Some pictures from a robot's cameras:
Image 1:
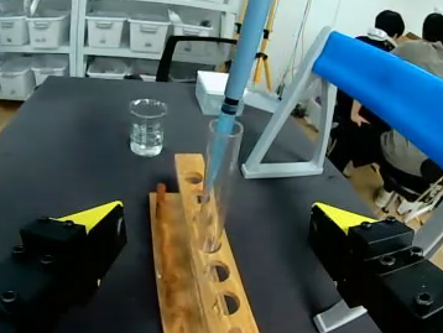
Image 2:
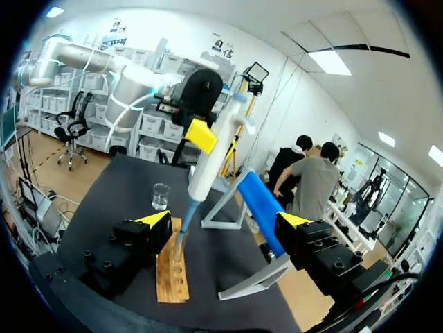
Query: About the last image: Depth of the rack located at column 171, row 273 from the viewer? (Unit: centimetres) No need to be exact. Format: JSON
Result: {"answer_cm": 24}
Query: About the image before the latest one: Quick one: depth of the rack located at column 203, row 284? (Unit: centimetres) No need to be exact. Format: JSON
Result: {"answer_cm": 20}
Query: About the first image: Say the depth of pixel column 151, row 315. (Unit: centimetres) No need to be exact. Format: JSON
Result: {"answer_cm": 24}
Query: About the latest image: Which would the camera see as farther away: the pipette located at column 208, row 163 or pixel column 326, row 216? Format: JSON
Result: {"answer": "pixel column 326, row 216"}
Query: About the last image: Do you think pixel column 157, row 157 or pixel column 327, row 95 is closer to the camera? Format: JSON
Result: {"answer": "pixel column 157, row 157"}
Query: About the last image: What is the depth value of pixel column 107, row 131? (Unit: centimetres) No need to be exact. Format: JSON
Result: {"answer_cm": 166}
